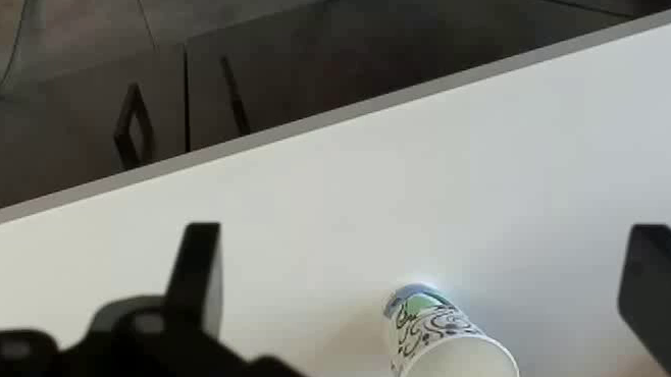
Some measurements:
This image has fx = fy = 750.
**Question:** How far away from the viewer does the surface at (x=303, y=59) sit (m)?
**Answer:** 1.283 meters.

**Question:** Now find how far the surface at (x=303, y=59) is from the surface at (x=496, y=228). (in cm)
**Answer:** 73.3 centimeters.

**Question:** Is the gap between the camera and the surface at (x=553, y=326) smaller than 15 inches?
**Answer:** No.

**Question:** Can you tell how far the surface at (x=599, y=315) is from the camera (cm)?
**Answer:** 66.6 centimeters.

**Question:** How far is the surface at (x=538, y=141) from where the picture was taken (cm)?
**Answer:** 60.2 centimeters.

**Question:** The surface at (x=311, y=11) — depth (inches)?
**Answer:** 62.1 inches.

